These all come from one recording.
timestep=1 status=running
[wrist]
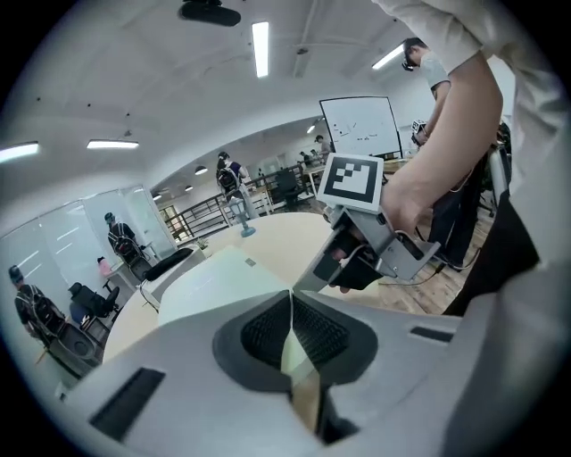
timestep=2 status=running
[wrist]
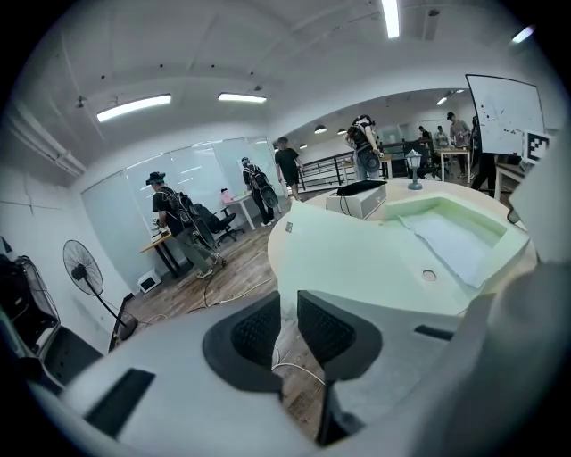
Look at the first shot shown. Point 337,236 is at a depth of 13 centimeters.
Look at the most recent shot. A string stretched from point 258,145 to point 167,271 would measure 439 centimeters.
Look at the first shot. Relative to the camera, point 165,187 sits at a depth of 367 centimeters.
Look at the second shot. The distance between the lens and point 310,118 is 320 centimeters.
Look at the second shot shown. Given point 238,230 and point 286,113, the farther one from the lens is point 286,113.
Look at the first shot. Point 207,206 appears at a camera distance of 396 centimeters.
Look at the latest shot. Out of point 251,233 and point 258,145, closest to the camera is point 251,233.
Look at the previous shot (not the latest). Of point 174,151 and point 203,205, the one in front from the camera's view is point 174,151.
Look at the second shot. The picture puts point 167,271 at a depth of 223 centimeters.
